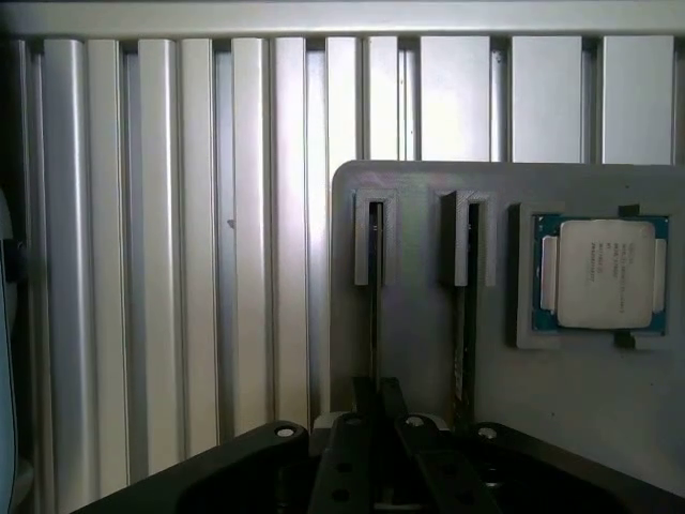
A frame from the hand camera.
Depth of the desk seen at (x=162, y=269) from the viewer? approx. 18.4cm
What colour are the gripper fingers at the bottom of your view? The gripper fingers are black.
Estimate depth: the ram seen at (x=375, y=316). approx. 17.0cm
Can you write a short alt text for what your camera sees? A black robot gripper reaches over a grey holder with narrow slots and a computer processor, set on a ridged metal surface.
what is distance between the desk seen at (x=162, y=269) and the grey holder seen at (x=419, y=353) approx. 11.6cm
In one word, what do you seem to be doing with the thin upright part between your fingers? Grasping
